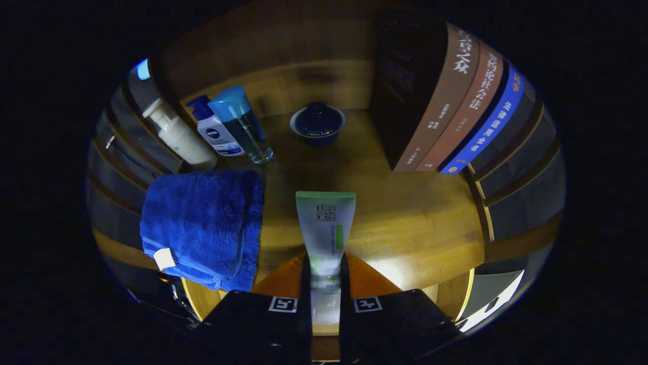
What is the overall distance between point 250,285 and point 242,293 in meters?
0.118

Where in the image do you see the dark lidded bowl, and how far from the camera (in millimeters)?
[318,124], 197 millimeters

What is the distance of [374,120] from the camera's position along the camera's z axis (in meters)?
0.266

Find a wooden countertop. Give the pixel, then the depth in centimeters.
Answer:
[405, 223], 19.1 centimeters

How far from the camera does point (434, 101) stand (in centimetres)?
9.8

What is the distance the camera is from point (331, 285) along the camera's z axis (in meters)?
0.110

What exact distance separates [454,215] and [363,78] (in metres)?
0.287

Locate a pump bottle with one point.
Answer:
(177, 134)

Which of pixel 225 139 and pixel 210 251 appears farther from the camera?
pixel 225 139

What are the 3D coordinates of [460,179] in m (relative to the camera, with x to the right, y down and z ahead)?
(0.223, -0.018, 0.213)

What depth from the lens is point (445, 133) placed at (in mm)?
134

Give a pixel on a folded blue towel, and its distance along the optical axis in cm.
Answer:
(202, 228), 13.0 cm

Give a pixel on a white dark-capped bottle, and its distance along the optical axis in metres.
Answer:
[215, 129], 0.174 metres

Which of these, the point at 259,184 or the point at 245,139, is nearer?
the point at 245,139

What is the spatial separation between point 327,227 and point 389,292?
0.067 meters

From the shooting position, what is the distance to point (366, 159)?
0.234 metres

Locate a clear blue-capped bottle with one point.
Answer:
(245, 126)

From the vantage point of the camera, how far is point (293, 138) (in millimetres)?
257

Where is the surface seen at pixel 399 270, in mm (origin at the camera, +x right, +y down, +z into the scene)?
(85, 112, 165)

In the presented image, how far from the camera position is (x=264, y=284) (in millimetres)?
80

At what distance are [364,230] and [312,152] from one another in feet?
0.487

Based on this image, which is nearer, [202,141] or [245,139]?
[245,139]

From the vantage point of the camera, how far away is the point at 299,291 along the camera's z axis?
0.075 meters
